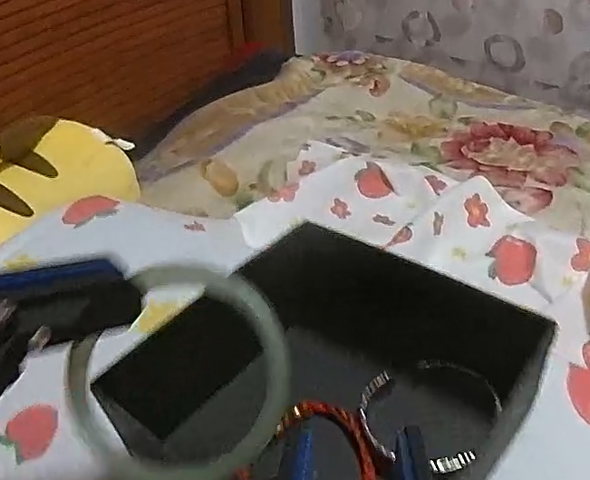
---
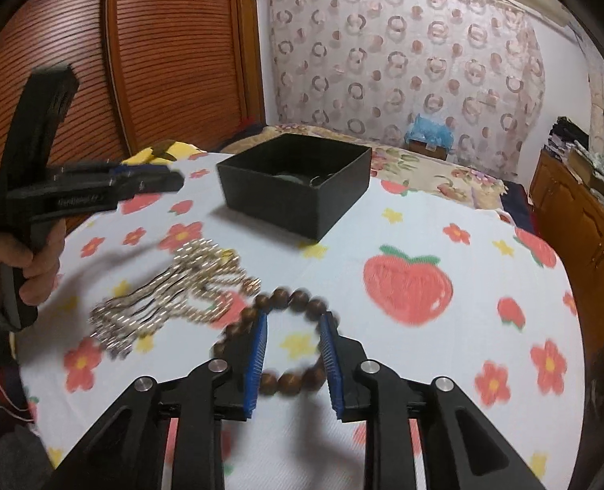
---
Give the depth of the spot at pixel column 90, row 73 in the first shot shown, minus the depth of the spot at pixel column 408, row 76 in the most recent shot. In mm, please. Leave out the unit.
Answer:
-478
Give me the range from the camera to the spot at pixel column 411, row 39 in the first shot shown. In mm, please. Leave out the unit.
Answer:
2052
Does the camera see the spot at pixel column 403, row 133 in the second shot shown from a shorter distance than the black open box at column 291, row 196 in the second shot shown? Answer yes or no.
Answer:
No.
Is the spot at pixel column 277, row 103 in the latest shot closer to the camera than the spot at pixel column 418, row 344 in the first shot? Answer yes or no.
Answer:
No.
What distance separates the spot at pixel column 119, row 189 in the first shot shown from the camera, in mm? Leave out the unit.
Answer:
708
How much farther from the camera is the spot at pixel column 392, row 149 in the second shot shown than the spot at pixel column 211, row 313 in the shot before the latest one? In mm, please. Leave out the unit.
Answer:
955
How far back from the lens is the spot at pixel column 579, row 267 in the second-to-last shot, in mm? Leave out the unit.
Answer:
675
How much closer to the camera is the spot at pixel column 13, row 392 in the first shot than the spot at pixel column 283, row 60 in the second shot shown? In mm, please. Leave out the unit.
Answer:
1503
